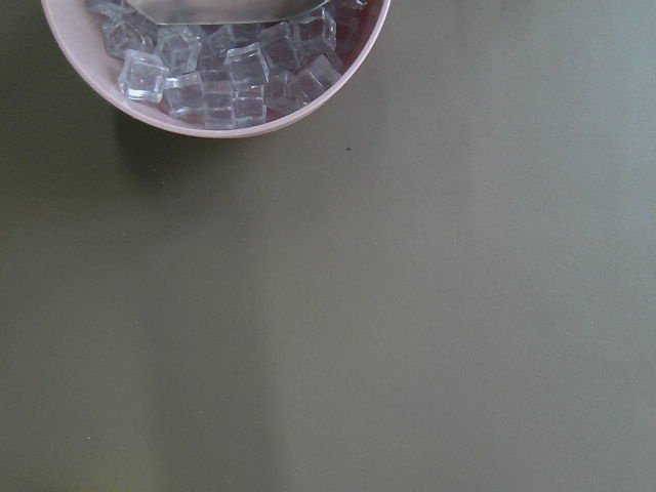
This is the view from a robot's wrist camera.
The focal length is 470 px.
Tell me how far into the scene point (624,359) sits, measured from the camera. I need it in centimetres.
roughly 36.3 centimetres
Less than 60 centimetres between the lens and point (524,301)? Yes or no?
yes
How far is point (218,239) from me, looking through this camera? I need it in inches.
roughly 14.1 inches
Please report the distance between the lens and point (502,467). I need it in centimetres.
roughly 36.3 centimetres
